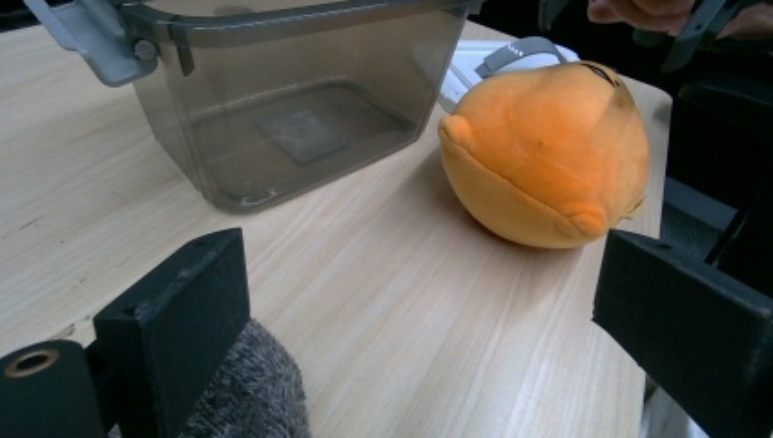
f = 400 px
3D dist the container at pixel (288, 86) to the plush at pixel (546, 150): 14 cm.
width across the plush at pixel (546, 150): 12 cm.
